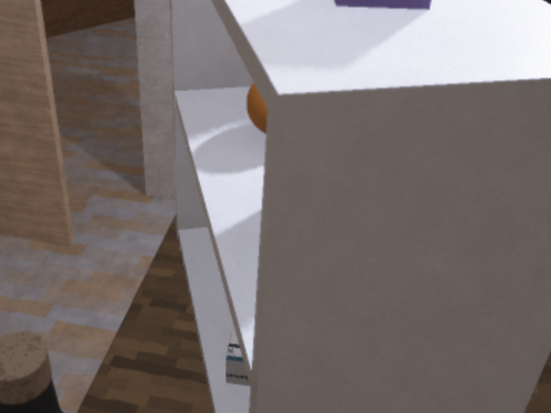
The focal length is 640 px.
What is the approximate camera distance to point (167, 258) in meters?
0.721

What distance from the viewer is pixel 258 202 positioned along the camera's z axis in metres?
0.491

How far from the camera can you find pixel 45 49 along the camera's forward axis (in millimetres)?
1755

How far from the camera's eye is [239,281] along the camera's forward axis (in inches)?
16.47

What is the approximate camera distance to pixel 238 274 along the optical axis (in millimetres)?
424

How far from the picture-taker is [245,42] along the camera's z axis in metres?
0.295

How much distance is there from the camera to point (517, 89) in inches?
10.70

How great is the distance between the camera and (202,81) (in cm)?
63.8

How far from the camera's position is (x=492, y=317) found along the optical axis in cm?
35.9
